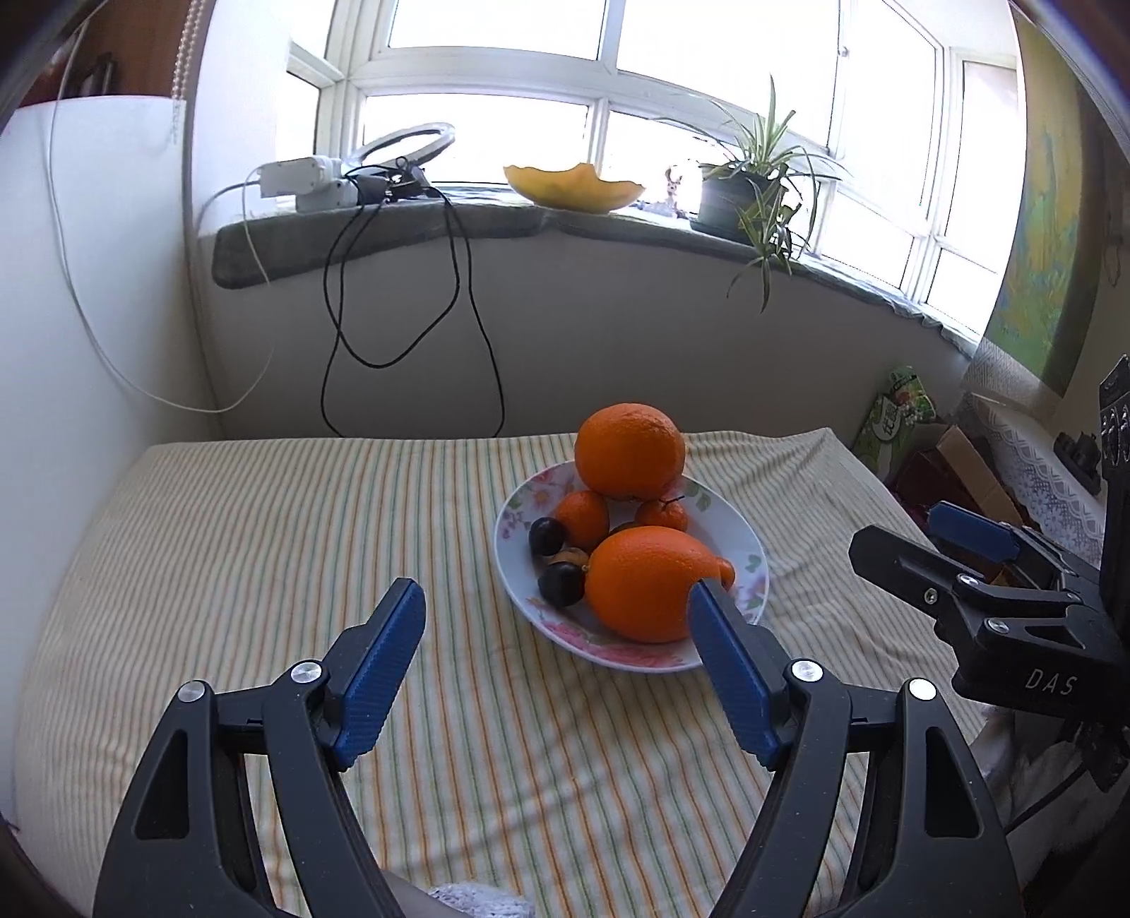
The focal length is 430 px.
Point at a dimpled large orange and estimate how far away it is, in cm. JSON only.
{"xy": [629, 450], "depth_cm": 25.9}
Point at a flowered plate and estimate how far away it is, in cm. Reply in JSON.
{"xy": [715, 524], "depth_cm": 30.0}
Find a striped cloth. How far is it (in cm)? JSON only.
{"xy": [539, 772], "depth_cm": 17.1}
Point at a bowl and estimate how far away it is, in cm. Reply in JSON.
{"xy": [574, 189], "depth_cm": 43.1}
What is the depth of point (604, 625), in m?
0.236
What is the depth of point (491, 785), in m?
0.163
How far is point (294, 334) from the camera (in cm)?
45.2
